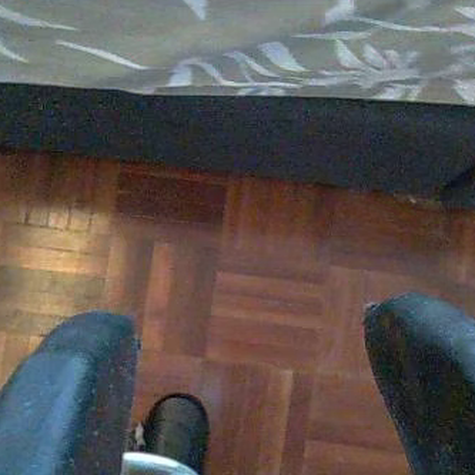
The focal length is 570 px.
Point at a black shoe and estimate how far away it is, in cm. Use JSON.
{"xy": [176, 428], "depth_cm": 63.4}
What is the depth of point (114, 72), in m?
0.37
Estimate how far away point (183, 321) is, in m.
0.67
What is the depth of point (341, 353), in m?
0.67
